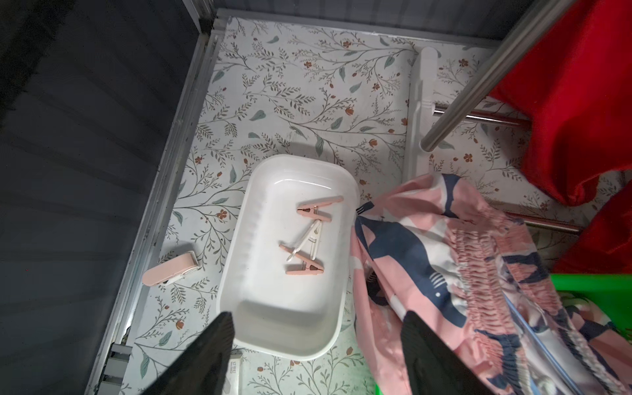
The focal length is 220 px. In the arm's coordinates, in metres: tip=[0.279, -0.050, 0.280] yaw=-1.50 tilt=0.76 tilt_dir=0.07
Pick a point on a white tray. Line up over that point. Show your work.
White tray: at (286, 310)
Spot straight below the gripper: (316, 282)
Offset right in the image ≈ -0.046 m
Offset up in the image ≈ -0.037 m
Image right, in the arm's axes = (cos(yaw), sin(yaw)) = (cos(-1.50), sin(-1.50)) = (0.071, -0.997)
Image up, in the arm's axes = (-sin(yaw), cos(yaw)) = (0.997, 0.071)
Move = offset right * image right + offset up * image up = -0.046 * (0.071, -0.997) + (-0.037) * (0.997, 0.071) = (-0.040, 0.043) m
New position = tip + move = (0.279, -0.050) + (-0.040, 0.043) = (0.239, -0.007) m
Length of the move = sqrt((-0.040)^2 + 0.043^2) = 0.059 m
Lined up to begin with (within 0.02 m)? 0.059 >= 0.02, so no
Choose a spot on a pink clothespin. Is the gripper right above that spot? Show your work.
Pink clothespin: at (308, 210)
Spot straight below the gripper: (316, 282)
Offset right in the image ≈ -0.013 m
Offset up in the image ≈ 0.106 m
Image right, in the arm's axes = (cos(yaw), sin(yaw)) = (cos(-1.50), sin(-1.50)) = (0.071, -0.997)
Image up, in the arm's axes = (-sin(yaw), cos(yaw)) = (0.997, 0.071)
Move = offset right * image right + offset up * image up = -0.013 * (0.071, -0.997) + 0.106 * (0.997, 0.071) = (0.105, 0.020) m
New position = tip + move = (0.279, -0.050) + (0.105, 0.020) = (0.384, -0.030) m
Length of the move = sqrt(0.105^2 + 0.020^2) = 0.107 m
Lined up (within 0.02 m)? 0.107 >= 0.02, so no
